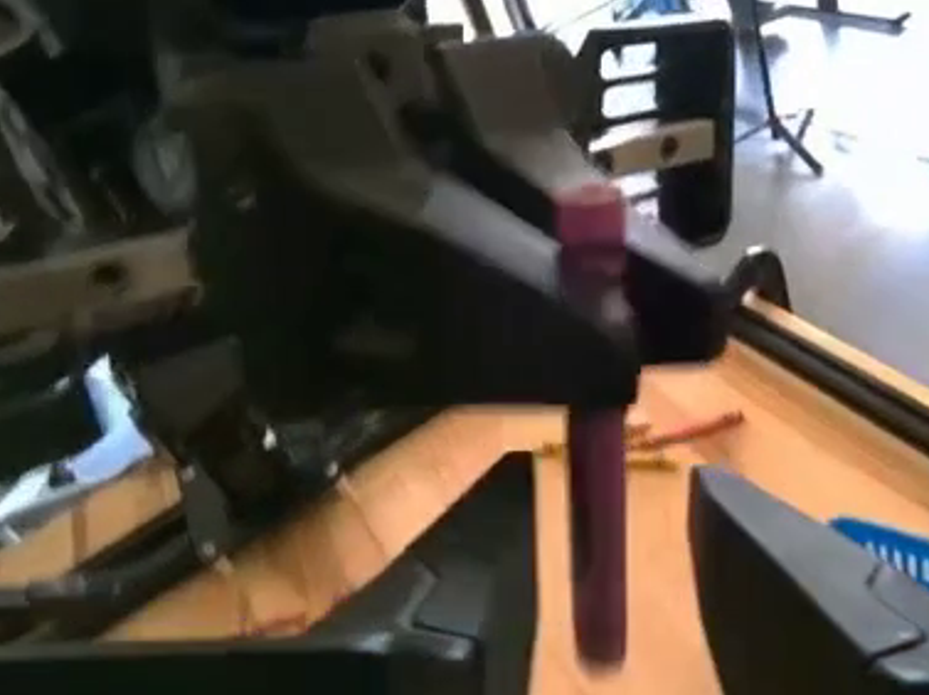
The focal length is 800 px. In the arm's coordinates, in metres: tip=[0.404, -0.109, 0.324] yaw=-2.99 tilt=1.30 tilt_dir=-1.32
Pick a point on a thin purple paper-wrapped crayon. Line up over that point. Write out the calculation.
Thin purple paper-wrapped crayon: pixel (587, 220)
Where the gripper would land: (633, 492)
Error right in the image ≈ 0.004 m
Error up in the image ≈ 0.017 m
Image right, in the arm's axes = (cos(yaw), sin(yaw)) = (cos(-2.99), sin(-2.99)) = (-0.989, -0.151)
Image up, in the arm's axes = (-sin(yaw), cos(yaw)) = (0.151, -0.989)
Move = error right × image right + error up × image up = 0.004 × (-0.989, -0.151) + 0.017 × (0.151, -0.989) = (-0.001, -0.017) m
Target = tip + move = (0.404, -0.109) + (-0.001, -0.017) = (0.403, -0.126) m
Distance to move = √((-0.001)² + (-0.017)²) = 0.017 m
Lined up already (within 0.02 m)? 0.017 < 0.02, so yes
